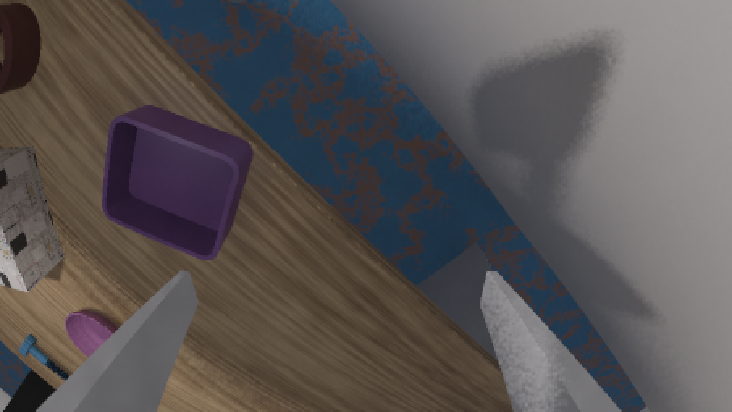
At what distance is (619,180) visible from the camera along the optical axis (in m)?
0.135

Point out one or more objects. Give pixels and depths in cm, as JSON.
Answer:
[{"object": "bin", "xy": [173, 180], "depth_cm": 34.4}, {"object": "box", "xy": [4, 215], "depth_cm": 26.7}, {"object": "bolt", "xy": [29, 348], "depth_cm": 44.1}, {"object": "bowl", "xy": [89, 330], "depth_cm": 43.9}]

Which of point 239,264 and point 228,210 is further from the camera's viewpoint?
point 239,264

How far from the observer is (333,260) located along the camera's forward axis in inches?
15.72

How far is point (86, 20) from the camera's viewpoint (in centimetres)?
26.2

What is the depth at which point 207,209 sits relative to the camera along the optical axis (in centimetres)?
36.1

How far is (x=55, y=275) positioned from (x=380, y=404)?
21.74 inches

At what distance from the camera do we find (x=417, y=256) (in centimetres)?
150.5

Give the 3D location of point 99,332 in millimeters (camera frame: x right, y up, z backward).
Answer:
(-421, -208, -444)

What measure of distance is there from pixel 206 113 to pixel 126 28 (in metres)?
0.127

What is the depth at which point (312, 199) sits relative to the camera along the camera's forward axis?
36.9cm

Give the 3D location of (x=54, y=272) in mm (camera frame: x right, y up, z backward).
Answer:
(-467, -107, -397)

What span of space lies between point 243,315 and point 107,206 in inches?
8.56

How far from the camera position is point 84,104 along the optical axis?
30.1cm

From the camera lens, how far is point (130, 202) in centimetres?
33.8

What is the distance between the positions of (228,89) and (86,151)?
3.029 feet

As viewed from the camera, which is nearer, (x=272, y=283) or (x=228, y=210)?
(x=228, y=210)
